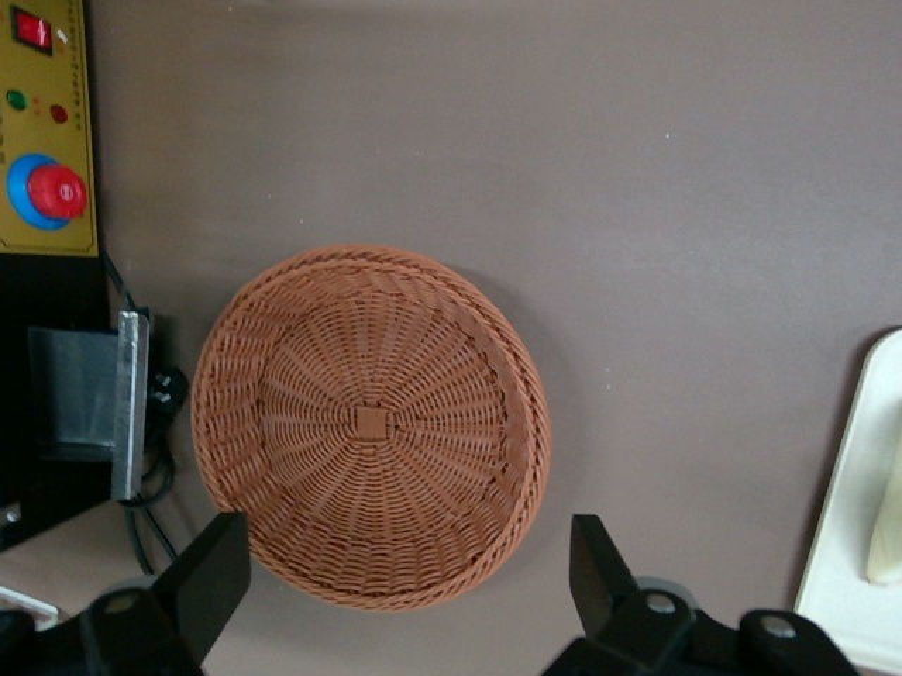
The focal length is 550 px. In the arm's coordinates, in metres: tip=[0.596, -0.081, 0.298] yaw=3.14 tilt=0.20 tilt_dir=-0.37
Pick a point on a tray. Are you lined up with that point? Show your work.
Tray: pixel (859, 495)
Going straight down, the gripper lands at: (500, 378)
Gap right in the picture ≈ 0.271 m
Gap up in the picture ≈ -0.090 m
Picture right, in the arm's axes = (cos(yaw), sin(yaw)) = (cos(3.14), sin(3.14)) = (-1.000, 0.002)
Picture up, in the arm's axes = (-sin(yaw), cos(yaw)) = (-0.002, -1.000)
Move = gap right × picture right + gap up × picture up = 0.271 × (-1.000, 0.002) + (-0.090) × (-0.002, -1.000) = (-0.271, 0.091) m
Goal = tip + move = (0.596, -0.081) + (-0.271, 0.091) = (0.325, 0.010) m
Distance to move = √((-0.271)² + 0.091²) = 0.286 m
Lined up (within 0.02 m)? 0.286 ≥ 0.02, so no
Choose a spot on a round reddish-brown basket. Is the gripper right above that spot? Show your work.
Round reddish-brown basket: pixel (369, 423)
Going straight down, the gripper lands at: (500, 378)
Gap right in the picture ≈ -0.114 m
Gap up in the picture ≈ -0.043 m
Picture right, in the arm's axes = (cos(yaw), sin(yaw)) = (cos(3.14), sin(3.14)) = (-1.000, 0.002)
Picture up, in the arm's axes = (-sin(yaw), cos(yaw)) = (-0.002, -1.000)
Move = gap right × picture right + gap up × picture up = -0.114 × (-1.000, 0.002) + (-0.043) × (-0.002, -1.000) = (0.114, 0.043) m
Goal = tip + move = (0.596, -0.081) + (0.114, 0.043) = (0.710, -0.038) m
Distance to move = √(0.114² + 0.043²) = 0.122 m
Lined up (within 0.02 m)? 0.122 ≥ 0.02, so no
